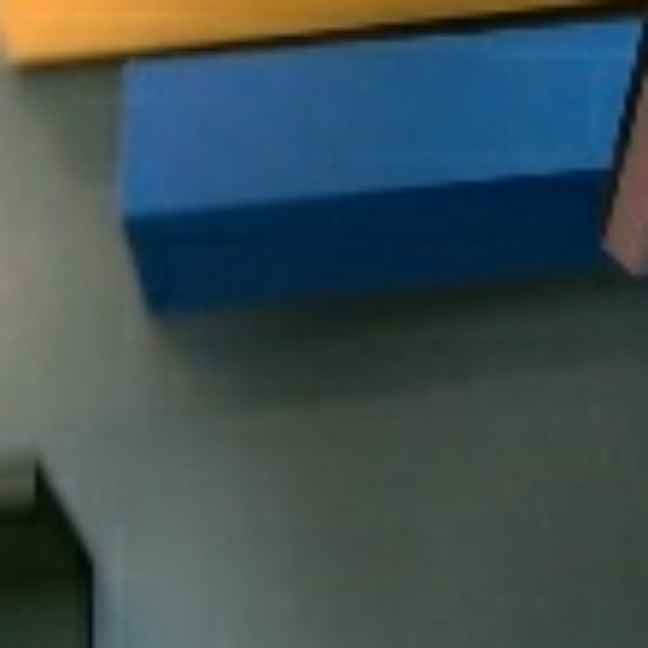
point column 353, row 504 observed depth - 23.5 centimeters
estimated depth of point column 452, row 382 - 24.7 centimeters
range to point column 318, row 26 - 28.7 centimeters
